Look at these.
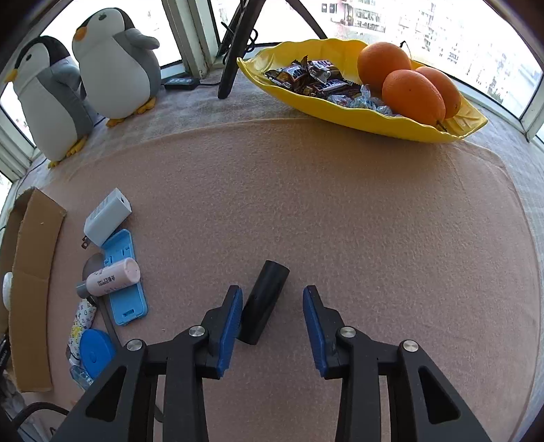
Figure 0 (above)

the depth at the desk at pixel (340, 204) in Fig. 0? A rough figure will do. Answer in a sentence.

The estimated depth of the desk at pixel (340, 204) in Fig. 0 from the camera is 16 centimeters.

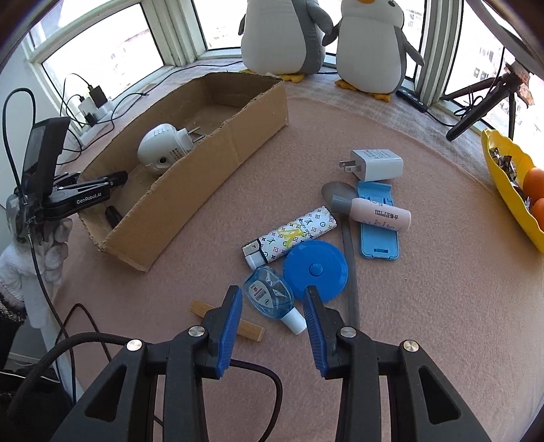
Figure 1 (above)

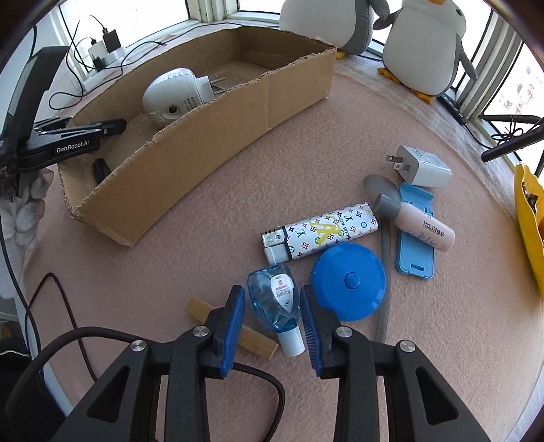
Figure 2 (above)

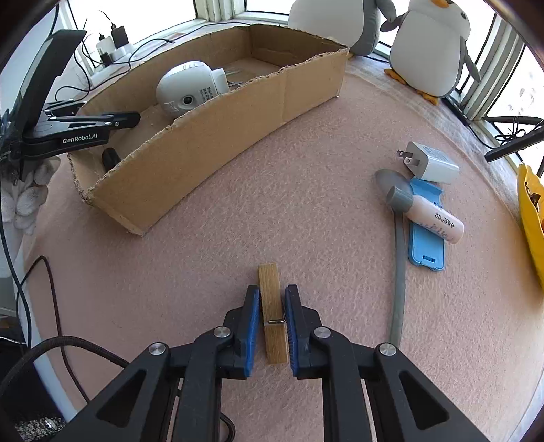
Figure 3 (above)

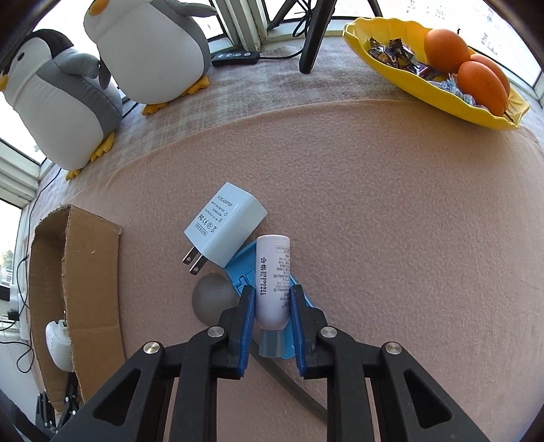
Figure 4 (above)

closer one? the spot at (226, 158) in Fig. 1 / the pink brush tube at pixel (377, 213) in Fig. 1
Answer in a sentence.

Comparing the spot at (226, 158) in Fig. 1 with the pink brush tube at pixel (377, 213) in Fig. 1, the nearer to the camera is the pink brush tube at pixel (377, 213) in Fig. 1.

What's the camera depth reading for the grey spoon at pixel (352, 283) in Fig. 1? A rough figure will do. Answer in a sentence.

Judging by eye, the grey spoon at pixel (352, 283) in Fig. 1 is 15 centimeters from the camera.

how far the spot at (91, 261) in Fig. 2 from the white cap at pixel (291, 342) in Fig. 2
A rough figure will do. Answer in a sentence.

The segment joining the spot at (91, 261) in Fig. 2 and the white cap at pixel (291, 342) in Fig. 2 has a length of 18 centimeters.

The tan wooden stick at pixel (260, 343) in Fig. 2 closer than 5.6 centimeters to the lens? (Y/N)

N.

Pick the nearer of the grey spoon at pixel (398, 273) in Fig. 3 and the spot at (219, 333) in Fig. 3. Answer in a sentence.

Comparing the grey spoon at pixel (398, 273) in Fig. 3 with the spot at (219, 333) in Fig. 3, the nearer to the camera is the spot at (219, 333) in Fig. 3.

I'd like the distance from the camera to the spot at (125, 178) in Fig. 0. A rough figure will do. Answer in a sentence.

The depth at the spot at (125, 178) in Fig. 0 is 19 centimeters.

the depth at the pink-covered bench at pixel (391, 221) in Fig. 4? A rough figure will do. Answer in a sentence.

The z-distance from the camera to the pink-covered bench at pixel (391, 221) in Fig. 4 is 13 centimeters.

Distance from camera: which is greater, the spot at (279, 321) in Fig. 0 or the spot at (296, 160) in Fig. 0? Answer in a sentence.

Comparing the spot at (279, 321) in Fig. 0 with the spot at (296, 160) in Fig. 0, the object at greater depth is the spot at (296, 160) in Fig. 0.

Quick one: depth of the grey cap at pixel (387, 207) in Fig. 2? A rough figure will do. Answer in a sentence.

The camera's distance to the grey cap at pixel (387, 207) in Fig. 2 comes out to 13 centimeters.

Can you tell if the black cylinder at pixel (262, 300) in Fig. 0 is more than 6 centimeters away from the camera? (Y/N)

Y.

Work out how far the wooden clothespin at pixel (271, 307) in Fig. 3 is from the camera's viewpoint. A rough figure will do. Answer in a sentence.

From the lens, the wooden clothespin at pixel (271, 307) in Fig. 3 is about 11 centimeters away.

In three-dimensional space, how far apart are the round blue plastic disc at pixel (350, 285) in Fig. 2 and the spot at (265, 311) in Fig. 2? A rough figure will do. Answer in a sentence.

distance from the round blue plastic disc at pixel (350, 285) in Fig. 2 to the spot at (265, 311) in Fig. 2 is roughly 5 centimeters

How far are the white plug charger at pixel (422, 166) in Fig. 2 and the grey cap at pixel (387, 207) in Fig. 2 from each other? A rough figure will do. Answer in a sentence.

The real-world distance between the white plug charger at pixel (422, 166) in Fig. 2 and the grey cap at pixel (387, 207) in Fig. 2 is approximately 5 centimeters.

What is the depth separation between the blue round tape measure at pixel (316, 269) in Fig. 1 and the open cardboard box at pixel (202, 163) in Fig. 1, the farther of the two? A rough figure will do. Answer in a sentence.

The extra depth of the open cardboard box at pixel (202, 163) in Fig. 1 over the blue round tape measure at pixel (316, 269) in Fig. 1 is 2 centimeters.

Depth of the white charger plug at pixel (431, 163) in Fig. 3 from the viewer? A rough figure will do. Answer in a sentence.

Along the camera's viewing axis, the white charger plug at pixel (431, 163) in Fig. 3 is 13 centimeters out.

